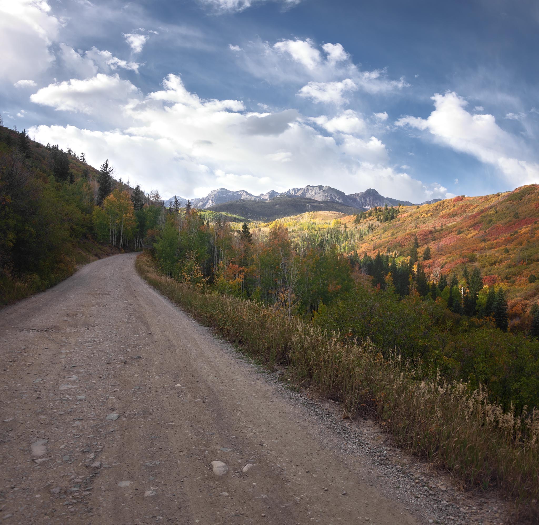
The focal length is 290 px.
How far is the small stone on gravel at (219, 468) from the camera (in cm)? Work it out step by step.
Opposite edges: (212, 468), (228, 468)
Actual size ≈ 17.6 cm
Size in pixels = 228 - 212 = 16 px
Distance = focal length · actual size / size in pixels = 290 · 17.6 / 16 = 319.0 cm
